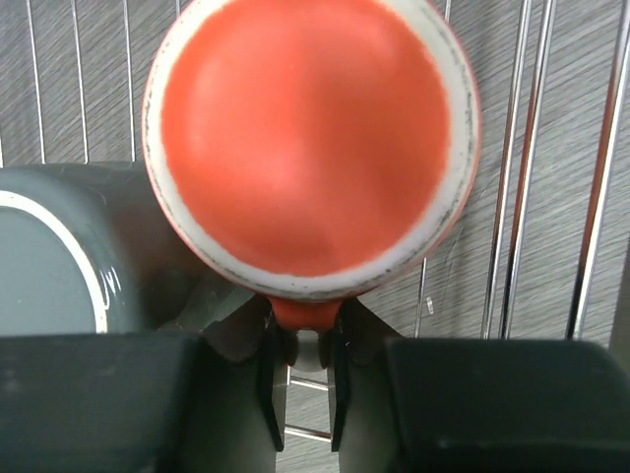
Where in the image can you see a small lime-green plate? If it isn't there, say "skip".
skip
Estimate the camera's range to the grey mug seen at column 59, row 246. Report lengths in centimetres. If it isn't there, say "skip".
10.7
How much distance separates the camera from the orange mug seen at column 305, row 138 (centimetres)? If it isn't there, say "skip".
7.2
